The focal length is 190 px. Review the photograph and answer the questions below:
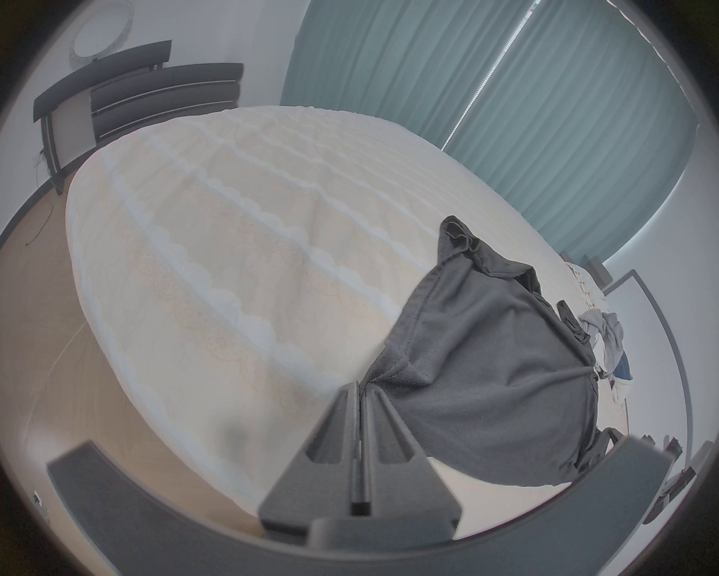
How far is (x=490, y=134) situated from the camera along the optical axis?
951mm

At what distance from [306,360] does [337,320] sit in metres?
0.035

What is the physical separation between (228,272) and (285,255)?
0.042 m

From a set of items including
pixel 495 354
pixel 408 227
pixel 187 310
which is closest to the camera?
pixel 187 310

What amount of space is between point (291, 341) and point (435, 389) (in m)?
0.102

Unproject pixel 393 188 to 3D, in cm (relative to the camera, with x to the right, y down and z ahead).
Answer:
(5.5, -15.4, 28.1)

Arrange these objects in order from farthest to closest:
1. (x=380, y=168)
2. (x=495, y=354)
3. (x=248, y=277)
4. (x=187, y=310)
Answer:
1. (x=380, y=168)
2. (x=495, y=354)
3. (x=248, y=277)
4. (x=187, y=310)

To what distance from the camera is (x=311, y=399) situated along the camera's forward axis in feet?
0.319

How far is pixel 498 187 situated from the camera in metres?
1.150

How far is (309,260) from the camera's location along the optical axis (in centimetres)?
14.7

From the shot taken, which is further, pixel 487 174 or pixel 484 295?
pixel 487 174

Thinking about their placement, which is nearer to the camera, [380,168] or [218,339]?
[218,339]

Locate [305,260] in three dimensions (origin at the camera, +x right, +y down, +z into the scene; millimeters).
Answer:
(-41, -21, 145)

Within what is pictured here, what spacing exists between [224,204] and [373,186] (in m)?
0.196

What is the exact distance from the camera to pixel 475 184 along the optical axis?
69.2 cm

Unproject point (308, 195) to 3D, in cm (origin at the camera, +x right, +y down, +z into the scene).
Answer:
(-5.2, -9.6, 19.0)

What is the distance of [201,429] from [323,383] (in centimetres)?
7.3

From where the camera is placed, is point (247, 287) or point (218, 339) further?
point (247, 287)

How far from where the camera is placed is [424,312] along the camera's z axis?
0.160 meters

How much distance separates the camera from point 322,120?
1.312ft

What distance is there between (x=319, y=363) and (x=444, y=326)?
0.337ft

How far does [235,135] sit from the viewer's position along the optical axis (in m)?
0.214

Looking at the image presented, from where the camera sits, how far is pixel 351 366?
116 millimetres
